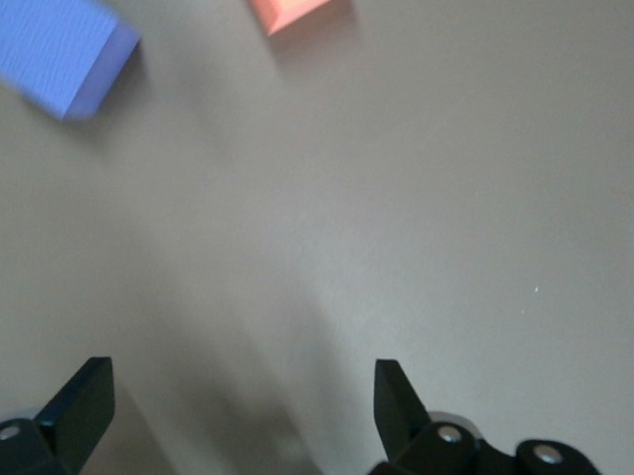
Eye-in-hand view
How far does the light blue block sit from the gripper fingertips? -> roughly 8.0 inches
